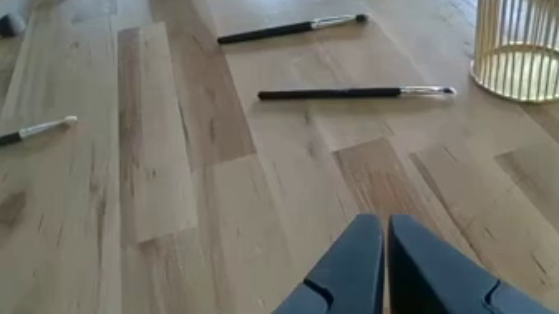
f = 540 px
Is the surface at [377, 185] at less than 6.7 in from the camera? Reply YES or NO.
NO.
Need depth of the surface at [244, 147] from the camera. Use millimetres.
356
